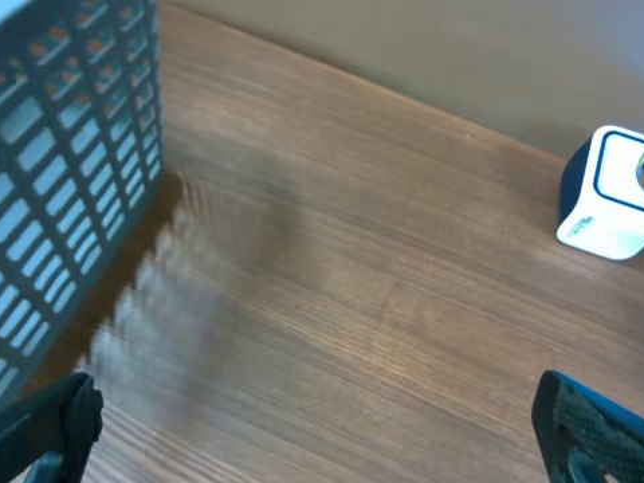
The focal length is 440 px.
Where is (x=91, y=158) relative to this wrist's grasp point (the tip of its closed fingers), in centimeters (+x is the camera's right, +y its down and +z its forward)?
(-15.6, -9.1, 20.0)

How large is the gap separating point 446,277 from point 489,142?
0.226 metres

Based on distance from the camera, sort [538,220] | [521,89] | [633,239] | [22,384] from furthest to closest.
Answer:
[521,89] → [538,220] → [633,239] → [22,384]

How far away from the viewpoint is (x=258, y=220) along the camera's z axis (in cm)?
46.2

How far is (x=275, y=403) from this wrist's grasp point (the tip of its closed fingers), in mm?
293

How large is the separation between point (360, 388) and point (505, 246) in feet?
0.776

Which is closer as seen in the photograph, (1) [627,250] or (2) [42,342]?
(2) [42,342]

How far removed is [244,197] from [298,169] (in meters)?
0.074

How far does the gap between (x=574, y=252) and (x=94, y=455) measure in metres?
0.516

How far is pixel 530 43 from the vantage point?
50.7 cm

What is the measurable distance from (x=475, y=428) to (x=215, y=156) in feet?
1.269

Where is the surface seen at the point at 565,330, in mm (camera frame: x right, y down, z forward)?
(247, 91, 441)

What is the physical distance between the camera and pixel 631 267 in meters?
0.496

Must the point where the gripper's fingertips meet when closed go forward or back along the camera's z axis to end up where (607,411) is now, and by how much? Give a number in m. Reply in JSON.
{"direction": "back", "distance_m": 0.022}

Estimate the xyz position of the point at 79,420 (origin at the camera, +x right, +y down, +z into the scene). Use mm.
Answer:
(-50, 37, 88)

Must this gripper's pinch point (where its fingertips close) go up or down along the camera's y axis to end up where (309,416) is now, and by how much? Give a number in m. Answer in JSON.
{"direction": "down", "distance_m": 0.113}

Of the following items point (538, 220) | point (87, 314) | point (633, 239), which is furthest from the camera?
point (538, 220)

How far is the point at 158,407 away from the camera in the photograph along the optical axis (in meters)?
0.352

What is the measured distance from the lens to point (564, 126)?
564 millimetres

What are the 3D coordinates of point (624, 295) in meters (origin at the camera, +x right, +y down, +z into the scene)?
(0.330, 0.059, 0.474)

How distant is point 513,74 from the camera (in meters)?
0.542

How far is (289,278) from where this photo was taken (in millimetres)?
431

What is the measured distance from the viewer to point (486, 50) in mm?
534

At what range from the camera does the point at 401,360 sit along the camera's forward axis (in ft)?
1.319

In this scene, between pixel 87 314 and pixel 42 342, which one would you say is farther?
pixel 87 314

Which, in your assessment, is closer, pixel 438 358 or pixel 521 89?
pixel 438 358

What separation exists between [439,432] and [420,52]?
457mm
